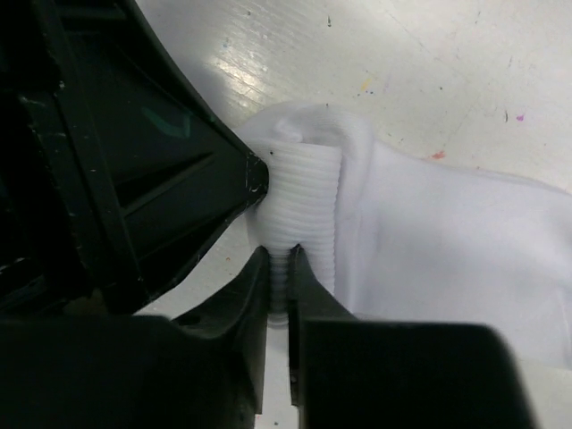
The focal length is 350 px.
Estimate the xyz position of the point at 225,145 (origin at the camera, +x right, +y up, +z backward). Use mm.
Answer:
(-22, 22, -117)

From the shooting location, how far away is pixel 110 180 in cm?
6.7

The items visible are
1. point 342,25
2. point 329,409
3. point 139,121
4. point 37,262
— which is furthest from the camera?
point 342,25

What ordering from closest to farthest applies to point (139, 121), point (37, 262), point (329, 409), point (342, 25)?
point (329, 409)
point (37, 262)
point (139, 121)
point (342, 25)

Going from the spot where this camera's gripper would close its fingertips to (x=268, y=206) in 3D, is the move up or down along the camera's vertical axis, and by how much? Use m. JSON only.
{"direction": "up", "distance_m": 0.021}

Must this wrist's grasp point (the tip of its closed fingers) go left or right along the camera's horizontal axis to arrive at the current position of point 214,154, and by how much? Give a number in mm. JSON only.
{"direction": "left", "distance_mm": 20}

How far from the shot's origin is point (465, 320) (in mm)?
175

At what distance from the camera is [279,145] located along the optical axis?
0.456 feet

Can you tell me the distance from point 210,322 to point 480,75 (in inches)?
6.22

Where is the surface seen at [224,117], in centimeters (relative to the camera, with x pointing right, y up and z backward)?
(-3.1, 4.3, -15.8)

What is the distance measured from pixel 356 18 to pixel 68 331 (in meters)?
0.162

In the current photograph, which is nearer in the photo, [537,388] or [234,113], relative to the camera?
[234,113]

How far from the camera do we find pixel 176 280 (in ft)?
0.291

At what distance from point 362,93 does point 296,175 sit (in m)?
0.053

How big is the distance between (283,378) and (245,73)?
13.6cm

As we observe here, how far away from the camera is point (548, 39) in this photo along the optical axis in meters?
0.156

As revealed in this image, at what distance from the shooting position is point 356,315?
17.0 centimetres

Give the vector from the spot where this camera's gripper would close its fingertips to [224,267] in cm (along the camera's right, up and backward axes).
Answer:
(-2.7, -0.8, -1.9)

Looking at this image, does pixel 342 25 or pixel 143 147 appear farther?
pixel 342 25

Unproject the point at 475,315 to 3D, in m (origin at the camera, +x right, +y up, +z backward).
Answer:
(0.092, -0.051, -0.175)

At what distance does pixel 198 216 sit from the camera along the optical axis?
108 mm

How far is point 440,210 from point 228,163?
0.105 meters

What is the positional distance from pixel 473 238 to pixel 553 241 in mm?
41

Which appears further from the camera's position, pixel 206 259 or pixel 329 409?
pixel 206 259

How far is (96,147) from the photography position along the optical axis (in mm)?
64

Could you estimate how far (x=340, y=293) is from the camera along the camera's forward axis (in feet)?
0.542

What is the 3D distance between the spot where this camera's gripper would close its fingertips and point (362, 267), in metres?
0.043
